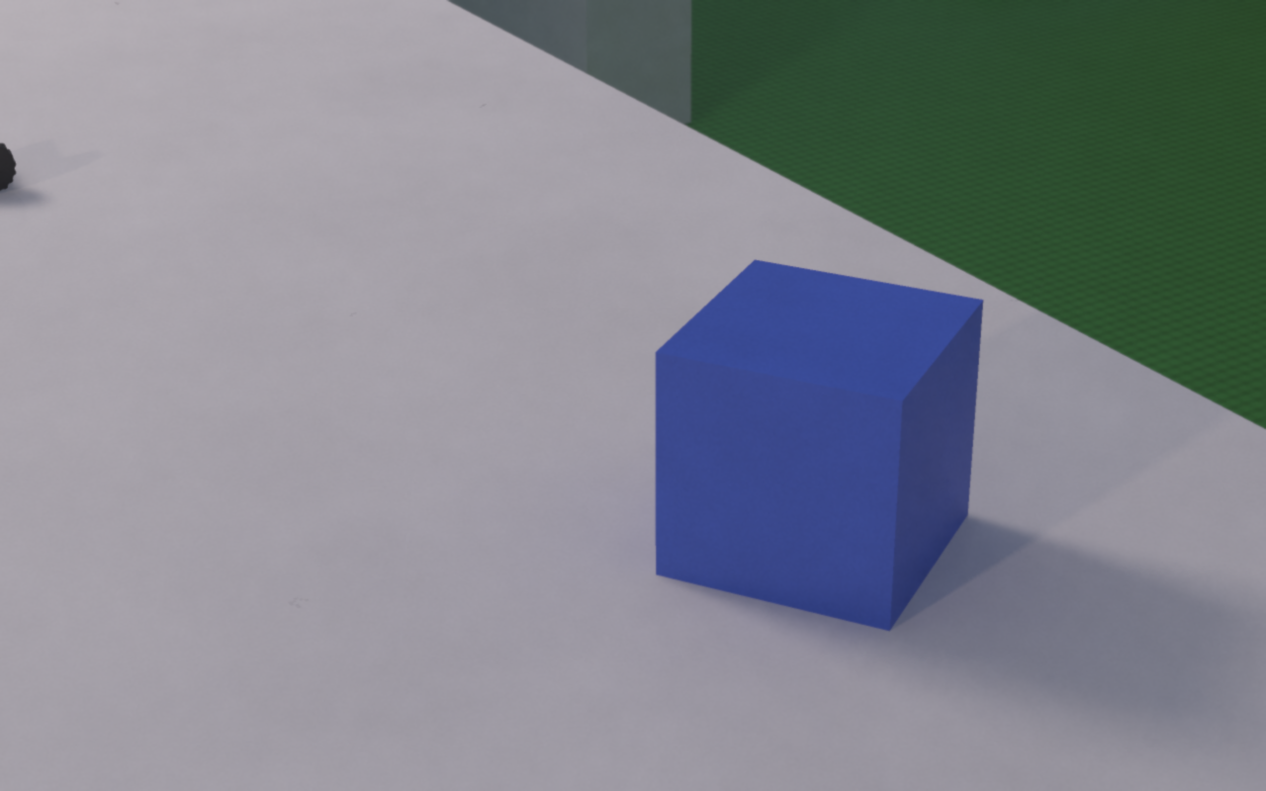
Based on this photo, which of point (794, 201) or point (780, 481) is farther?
point (794, 201)

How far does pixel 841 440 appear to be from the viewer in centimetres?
36.8

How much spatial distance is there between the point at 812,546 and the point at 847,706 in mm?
32

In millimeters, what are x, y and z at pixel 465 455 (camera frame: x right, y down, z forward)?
(-34, 12, 439)

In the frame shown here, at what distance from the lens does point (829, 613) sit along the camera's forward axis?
384mm

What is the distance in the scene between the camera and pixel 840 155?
272.6 centimetres

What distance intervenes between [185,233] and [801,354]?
0.224 m

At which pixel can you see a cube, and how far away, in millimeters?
(816, 440), 370 millimeters

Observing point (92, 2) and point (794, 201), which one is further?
point (92, 2)

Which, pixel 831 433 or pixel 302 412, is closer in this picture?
pixel 831 433

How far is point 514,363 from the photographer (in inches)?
18.80

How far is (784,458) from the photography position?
37.4 centimetres

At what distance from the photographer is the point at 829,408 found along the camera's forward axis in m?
0.366

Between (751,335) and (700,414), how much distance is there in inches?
0.68

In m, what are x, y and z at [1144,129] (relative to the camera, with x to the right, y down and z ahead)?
(0.663, -0.345, 2.807)

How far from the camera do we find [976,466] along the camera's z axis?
0.434 metres

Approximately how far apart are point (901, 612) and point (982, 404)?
0.282 ft

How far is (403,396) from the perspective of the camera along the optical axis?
1.519 feet
